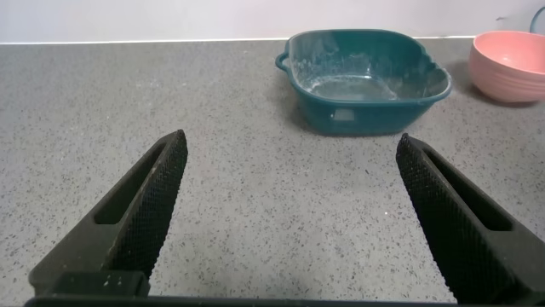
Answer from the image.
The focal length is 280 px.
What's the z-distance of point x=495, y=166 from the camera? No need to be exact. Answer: Its depth is about 35 cm.
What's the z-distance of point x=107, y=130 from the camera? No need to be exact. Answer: Its depth is about 40 cm.
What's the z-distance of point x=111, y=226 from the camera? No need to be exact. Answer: Its depth is about 8 cm.
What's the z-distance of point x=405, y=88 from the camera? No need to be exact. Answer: Its depth is about 43 cm.
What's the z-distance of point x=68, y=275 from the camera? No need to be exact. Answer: Its depth is about 6 cm.
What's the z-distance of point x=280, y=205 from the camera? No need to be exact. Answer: Its depth is about 31 cm.
